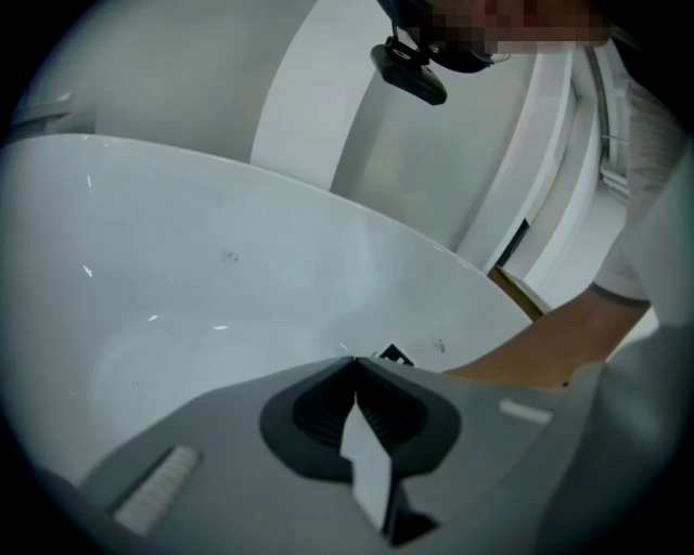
### Let me know the depth of the surface at (217,377).
30.6 centimetres or so.

### Let me know the depth of the surface at (329,266).
43.7 centimetres or so.

### Let me know the depth of the surface at (211,334).
35.9 centimetres or so.

### Let me know the depth of the surface at (306,259).
41.3 centimetres or so.

### Let me know the depth of the surface at (281,180).
31.3 centimetres or so.

### Let me know the depth of the surface at (462,150).
52.2 centimetres or so.

### What is the distance between the camera and the surface at (261,177)?
That's 29.7 centimetres.

